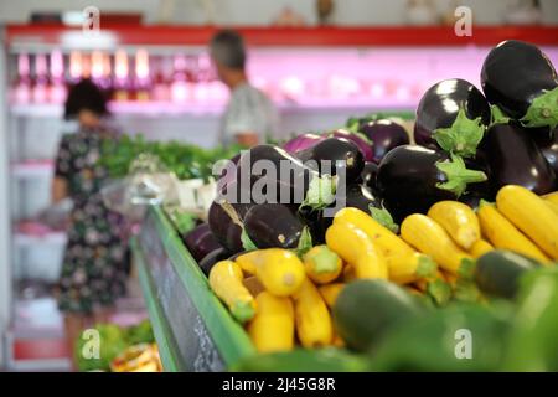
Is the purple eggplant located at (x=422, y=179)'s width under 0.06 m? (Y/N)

N.

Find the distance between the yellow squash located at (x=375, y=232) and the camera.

Approximately 1.77 m.

